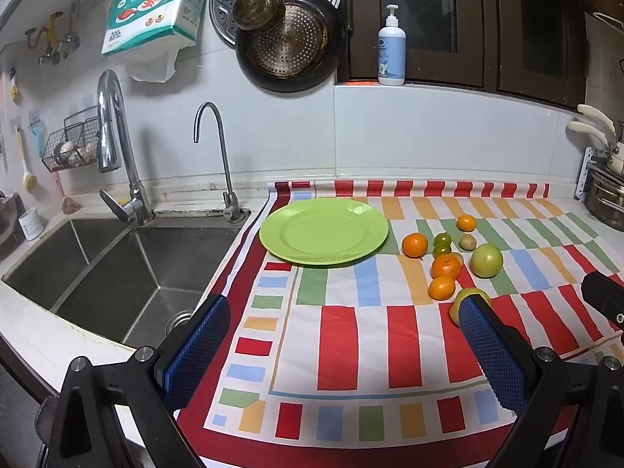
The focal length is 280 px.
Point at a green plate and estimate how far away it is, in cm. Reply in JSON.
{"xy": [316, 231], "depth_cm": 49.0}
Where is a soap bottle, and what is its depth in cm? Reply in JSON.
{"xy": [391, 38], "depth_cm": 48.7}
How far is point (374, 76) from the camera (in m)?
0.586
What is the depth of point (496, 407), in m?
0.192
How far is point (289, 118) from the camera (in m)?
0.570
